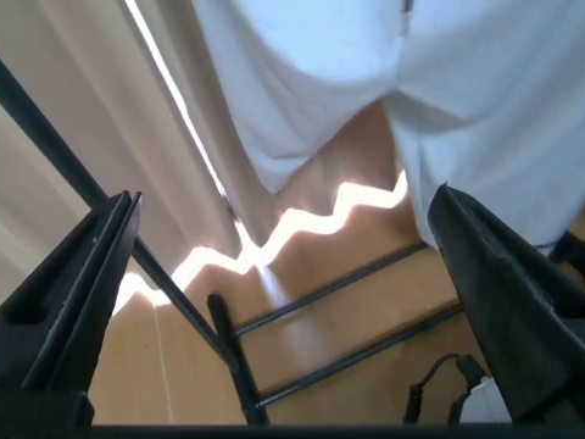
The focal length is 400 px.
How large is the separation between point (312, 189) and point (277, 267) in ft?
0.650

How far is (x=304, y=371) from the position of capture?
754mm

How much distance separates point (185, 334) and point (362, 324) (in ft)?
1.220

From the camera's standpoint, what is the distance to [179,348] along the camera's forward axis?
81.9 cm

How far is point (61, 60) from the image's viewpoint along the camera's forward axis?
47.0 centimetres

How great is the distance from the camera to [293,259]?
0.893m

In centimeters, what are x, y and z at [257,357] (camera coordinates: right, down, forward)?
(-7.0, 27.5, 78.0)

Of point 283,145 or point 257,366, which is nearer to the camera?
point 283,145

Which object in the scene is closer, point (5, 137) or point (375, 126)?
point (5, 137)

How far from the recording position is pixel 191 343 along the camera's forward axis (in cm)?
82.3

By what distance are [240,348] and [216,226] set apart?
0.832 ft

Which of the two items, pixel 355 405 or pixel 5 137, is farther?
pixel 355 405

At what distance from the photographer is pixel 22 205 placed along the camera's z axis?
0.594m

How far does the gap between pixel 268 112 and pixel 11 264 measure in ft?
1.860

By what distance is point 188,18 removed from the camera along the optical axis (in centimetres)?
48.0

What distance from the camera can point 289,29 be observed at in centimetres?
29.6

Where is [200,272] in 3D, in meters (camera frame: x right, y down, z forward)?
(-0.209, 0.119, 0.877)

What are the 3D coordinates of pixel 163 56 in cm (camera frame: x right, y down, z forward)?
(-16.5, -20.9, 49.1)

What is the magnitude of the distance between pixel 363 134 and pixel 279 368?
475 millimetres

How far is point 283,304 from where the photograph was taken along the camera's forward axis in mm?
840

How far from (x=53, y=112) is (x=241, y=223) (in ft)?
1.250
